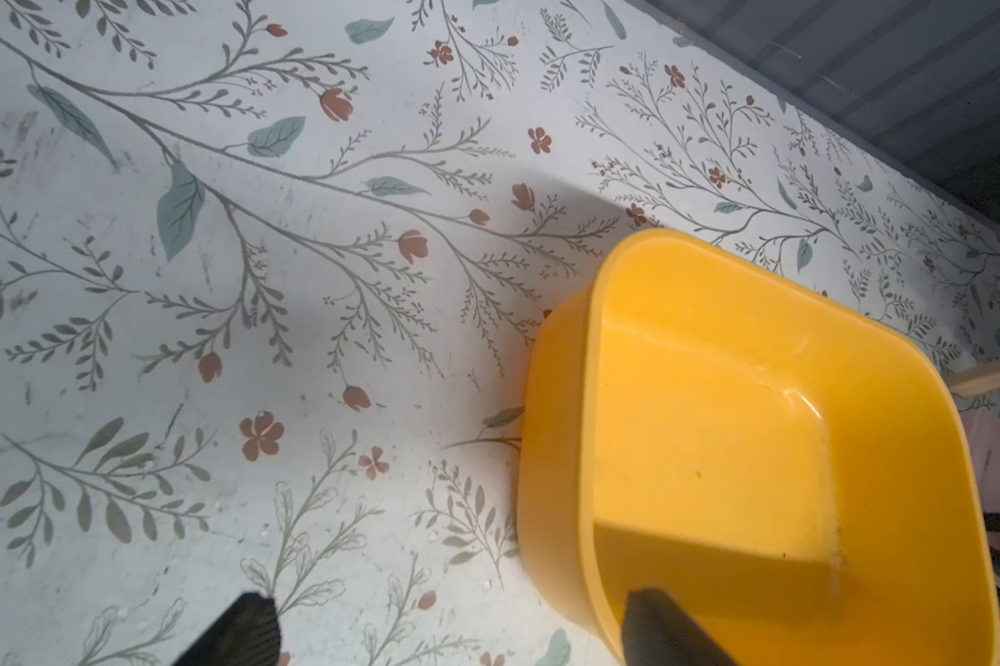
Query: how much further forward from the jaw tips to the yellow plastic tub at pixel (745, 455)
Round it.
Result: 15 centimeters
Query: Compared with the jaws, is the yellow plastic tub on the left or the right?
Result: Right
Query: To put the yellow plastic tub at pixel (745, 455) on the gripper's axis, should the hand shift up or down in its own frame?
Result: Down
